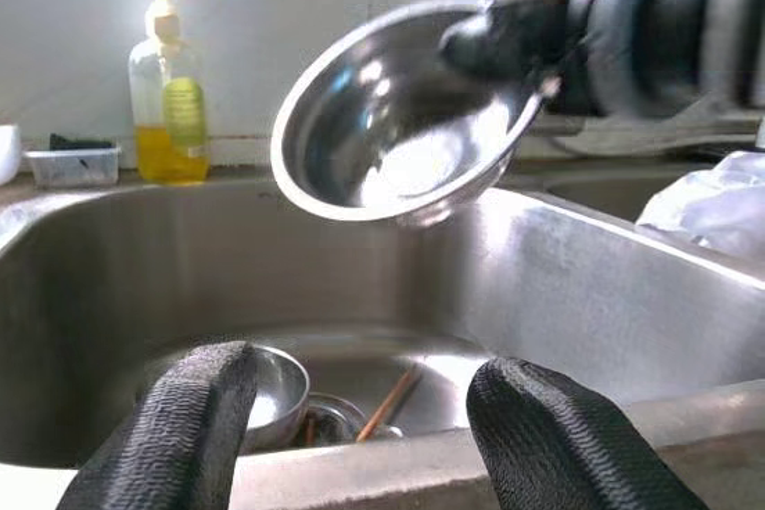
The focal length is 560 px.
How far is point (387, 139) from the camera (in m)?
0.303
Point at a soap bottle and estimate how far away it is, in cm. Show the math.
Position in the image: (162, 65)
Endpoints: (131, 86), (199, 80)
Size in pixels = sqrt((199 - 131)**2 + (86 - 80)**2) = 68 px
Real size ~ 6.4 cm
Distance = focal length * real size / size in pixels = 560 * 6.4 / 68 = 52.7 cm
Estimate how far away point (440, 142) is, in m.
0.288
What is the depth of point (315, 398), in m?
0.584
